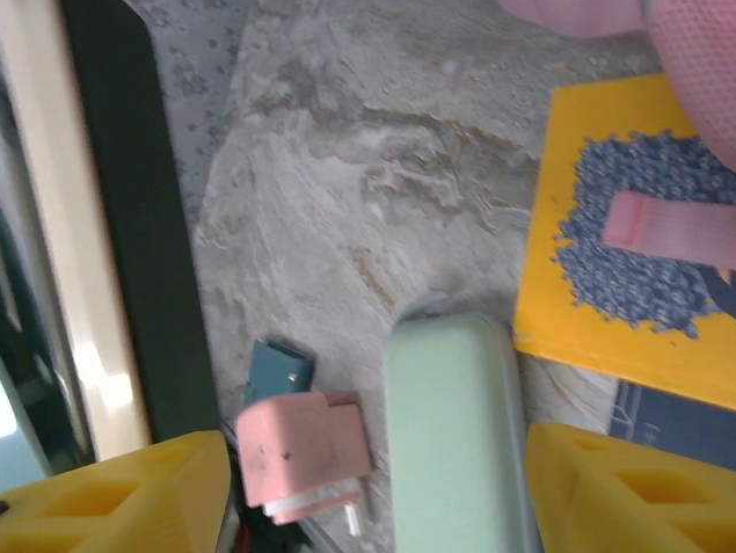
Question: Depth order question: does point (26, 276) come after point (335, 142) going away from the camera?
Answer: No

Question: How far is point (472, 392) beyond point (160, 155) as seen from the camera? I need it in centimeters.
Answer: 12.2 cm

Question: What is the distance between the camera and point (547, 461)? I need it in centimeters.
Answer: 8.0 cm

Question: Would point (412, 423) be farther from the viewpoint than point (165, 509)?
Answer: Yes

Question: I want to know how far point (160, 155) is from point (165, 509). I need it in centimeters.
Answer: 7.5 cm

